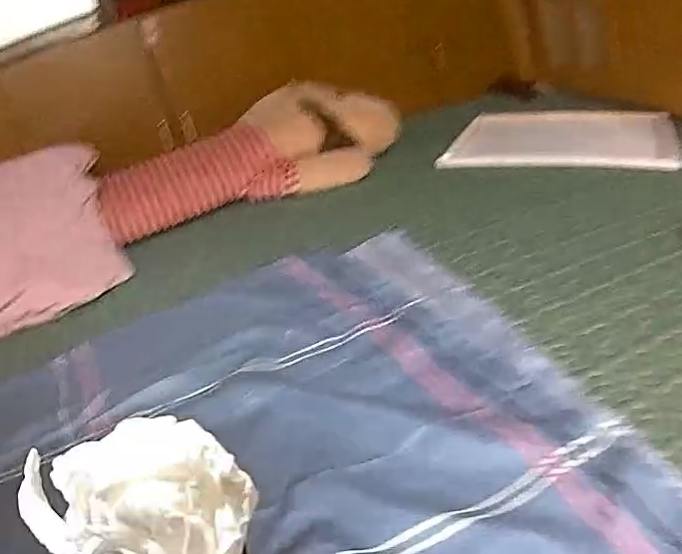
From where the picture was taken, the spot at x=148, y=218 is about 121 centimetres away.
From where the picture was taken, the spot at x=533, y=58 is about 177 centimetres away.
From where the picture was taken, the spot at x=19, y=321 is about 94 centimetres away.
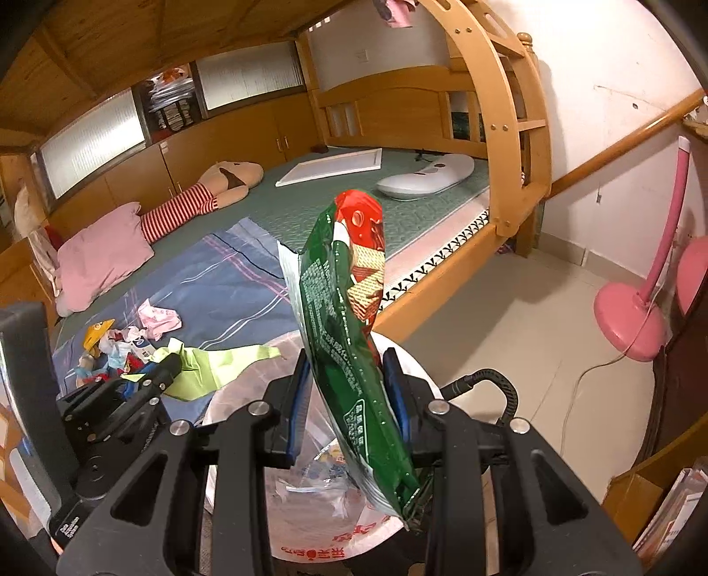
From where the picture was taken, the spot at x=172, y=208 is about 107 centimetres away.
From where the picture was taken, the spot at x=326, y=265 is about 10 centimetres away.
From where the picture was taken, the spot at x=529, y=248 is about 101 centimetres away.
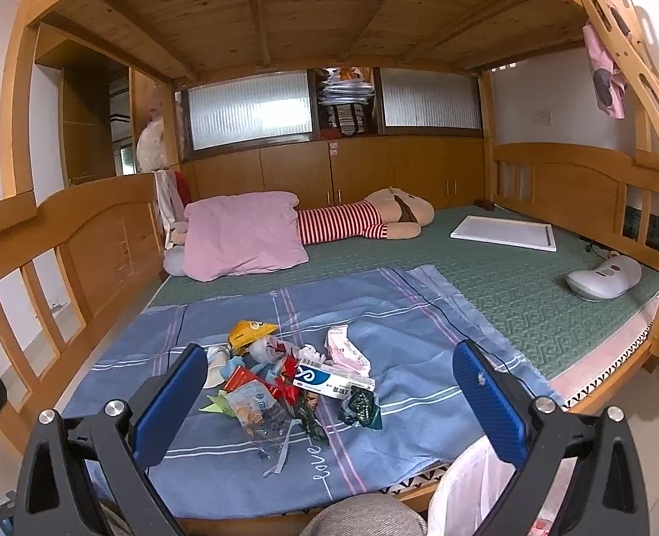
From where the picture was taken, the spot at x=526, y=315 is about 62 centimetres away.
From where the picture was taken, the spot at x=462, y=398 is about 44 centimetres away.
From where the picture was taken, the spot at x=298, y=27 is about 89 centimetres away.
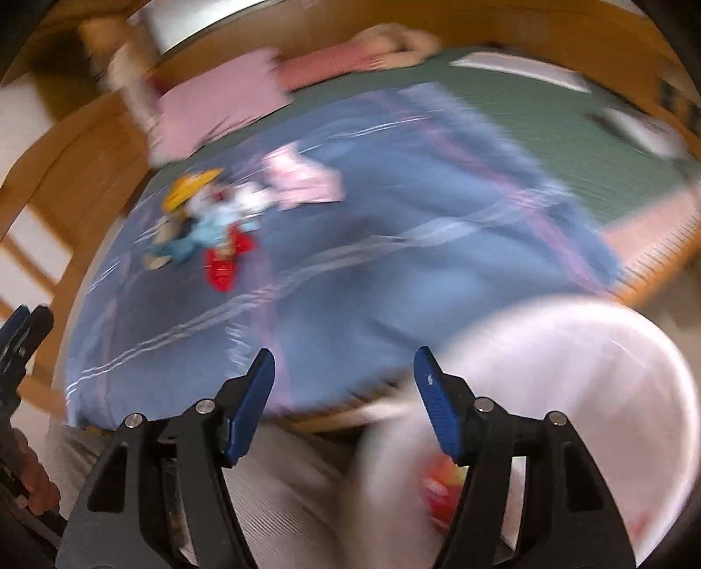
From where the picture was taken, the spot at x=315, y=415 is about 20 centimetres away.
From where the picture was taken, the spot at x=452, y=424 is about 7 centimetres away.
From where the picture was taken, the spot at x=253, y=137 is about 63 centimetres away.
